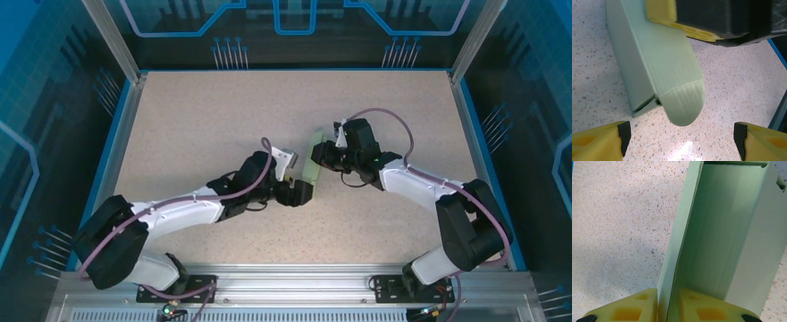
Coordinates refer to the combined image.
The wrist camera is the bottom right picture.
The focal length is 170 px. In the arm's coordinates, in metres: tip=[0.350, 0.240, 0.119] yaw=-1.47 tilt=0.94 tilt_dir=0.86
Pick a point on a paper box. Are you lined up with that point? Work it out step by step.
Paper box: at (731, 227)
Going straight down, the gripper lands at: (744, 280)
Error right in the picture ≈ 0.034 m (measured in the arm's xy plane; from this camera angle, the point appears left of the landing spot)
Error up in the picture ≈ 0.035 m
Picture right, in the arm's axes = (cos(yaw), sin(yaw)) = (cos(-1.47), sin(-1.47)) = (0.101, -0.995)
Picture up, in the arm's axes = (-sin(yaw), cos(yaw)) = (0.995, 0.101)
Move = error right * picture right + error up * picture up = 0.034 * (0.101, -0.995) + 0.035 * (0.995, 0.101) = (0.038, -0.030) m
Goal = tip + move = (0.350, 0.240) + (0.038, -0.030) = (0.388, 0.210) m
Distance to move = sqrt(0.038^2 + (-0.030)^2) = 0.048 m
Lined up (within 0.02 m)? 0.048 >= 0.02, so no
